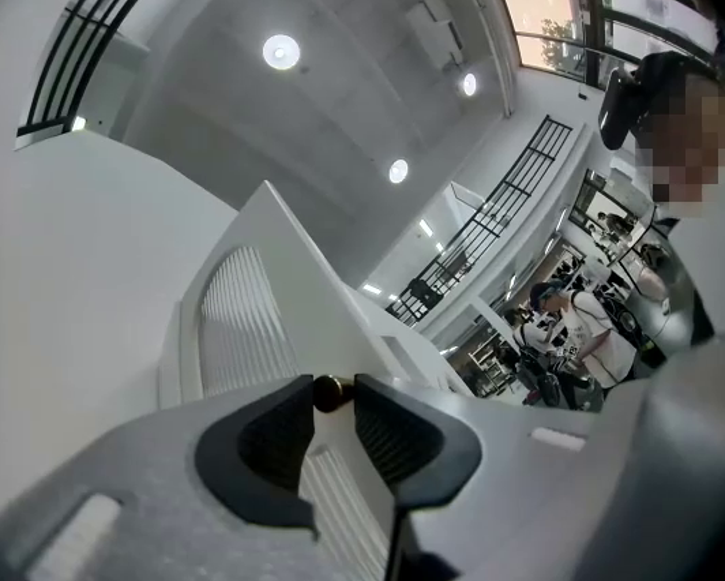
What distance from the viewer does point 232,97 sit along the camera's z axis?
232.2cm

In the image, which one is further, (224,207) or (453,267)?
(453,267)

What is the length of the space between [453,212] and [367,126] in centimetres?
371.8

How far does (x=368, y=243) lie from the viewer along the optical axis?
6047mm

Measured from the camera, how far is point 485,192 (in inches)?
183.72

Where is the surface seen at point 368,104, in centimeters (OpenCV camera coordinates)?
(26.3, -402.2, 350.2)

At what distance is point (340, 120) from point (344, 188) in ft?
5.269

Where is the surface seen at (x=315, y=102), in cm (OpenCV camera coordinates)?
(-82.1, -374.0, 309.4)

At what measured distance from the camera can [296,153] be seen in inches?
143.55

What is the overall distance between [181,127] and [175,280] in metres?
4.063

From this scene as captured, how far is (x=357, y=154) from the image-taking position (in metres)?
4.249

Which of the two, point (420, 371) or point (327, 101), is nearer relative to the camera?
point (420, 371)

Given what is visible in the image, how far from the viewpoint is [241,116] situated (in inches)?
103.84

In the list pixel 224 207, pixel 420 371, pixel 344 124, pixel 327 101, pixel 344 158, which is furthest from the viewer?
pixel 344 158

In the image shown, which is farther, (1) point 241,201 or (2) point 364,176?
(2) point 364,176

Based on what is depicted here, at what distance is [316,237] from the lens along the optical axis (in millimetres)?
5347

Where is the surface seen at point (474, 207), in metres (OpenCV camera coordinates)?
(3.194, -2.245, 5.235)

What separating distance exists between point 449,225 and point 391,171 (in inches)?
128.66

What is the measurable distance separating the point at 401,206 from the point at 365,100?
2.966 metres

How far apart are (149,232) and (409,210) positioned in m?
6.073

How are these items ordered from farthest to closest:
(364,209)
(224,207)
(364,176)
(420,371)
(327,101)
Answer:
(364,209) > (364,176) > (327,101) > (224,207) > (420,371)

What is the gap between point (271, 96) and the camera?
2646 mm

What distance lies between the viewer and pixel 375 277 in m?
6.365
